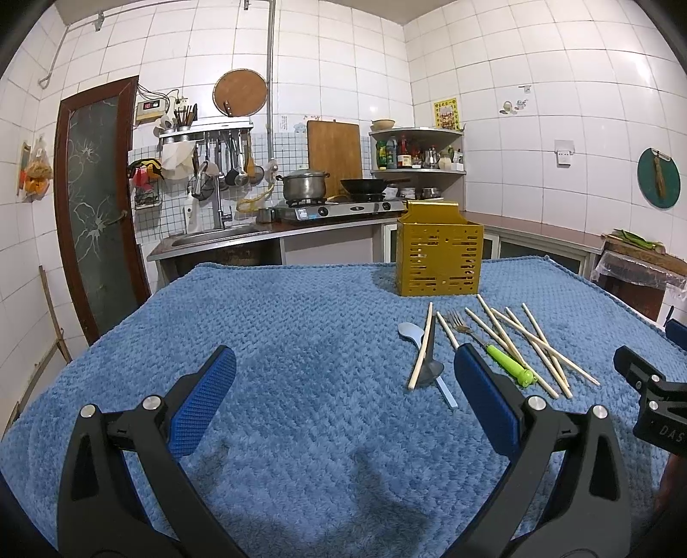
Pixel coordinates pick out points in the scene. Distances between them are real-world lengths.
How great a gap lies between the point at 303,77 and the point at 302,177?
92.1 cm

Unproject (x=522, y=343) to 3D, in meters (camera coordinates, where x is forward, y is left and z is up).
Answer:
(0.292, -0.244, -0.095)

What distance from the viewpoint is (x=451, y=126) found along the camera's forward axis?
5.913 feet

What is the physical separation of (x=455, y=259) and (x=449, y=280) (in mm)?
40

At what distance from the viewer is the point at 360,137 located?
1888mm

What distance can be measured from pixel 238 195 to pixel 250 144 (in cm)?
34.8

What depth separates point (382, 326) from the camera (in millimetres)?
368

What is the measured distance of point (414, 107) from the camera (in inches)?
80.71

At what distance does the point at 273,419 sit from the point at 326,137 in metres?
1.881

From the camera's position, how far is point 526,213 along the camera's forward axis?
1469 millimetres

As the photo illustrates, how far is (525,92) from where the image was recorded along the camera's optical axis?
1.160 m

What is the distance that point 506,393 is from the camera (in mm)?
67

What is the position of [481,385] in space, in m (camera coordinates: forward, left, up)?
(0.079, -0.049, -0.040)

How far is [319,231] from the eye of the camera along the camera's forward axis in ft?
4.116

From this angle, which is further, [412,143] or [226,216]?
[412,143]

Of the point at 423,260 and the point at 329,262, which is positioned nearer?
the point at 423,260

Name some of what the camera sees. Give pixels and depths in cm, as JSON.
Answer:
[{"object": "light blue spoon", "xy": [410, 330], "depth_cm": 34.9}, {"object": "yellow slotted utensil holder", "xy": [438, 253], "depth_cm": 43.8}, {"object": "corner shelf", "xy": [417, 150], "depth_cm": 191.3}, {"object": "green frog handle", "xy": [507, 359], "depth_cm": 25.6}, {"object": "pot", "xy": [305, 185], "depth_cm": 137.3}]

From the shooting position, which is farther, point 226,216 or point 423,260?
point 226,216
